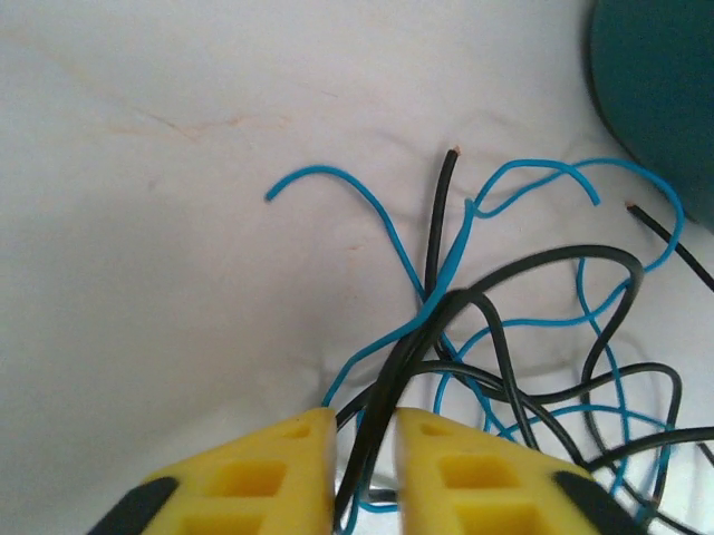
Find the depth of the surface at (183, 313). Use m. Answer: I'd estimate 0.098 m.
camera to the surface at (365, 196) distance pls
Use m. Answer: 0.118 m or so.
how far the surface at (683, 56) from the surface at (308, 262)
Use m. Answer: roughly 0.120 m
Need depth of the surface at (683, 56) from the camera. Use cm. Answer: Approximately 12.3 cm.
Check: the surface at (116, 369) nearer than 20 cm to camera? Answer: yes
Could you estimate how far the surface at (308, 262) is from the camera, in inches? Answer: Looks like 4.4 in.
